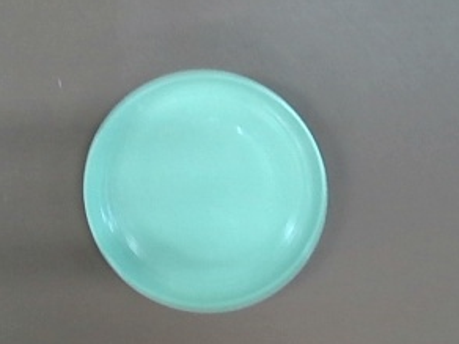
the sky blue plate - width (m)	0.198
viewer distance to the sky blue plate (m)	0.512
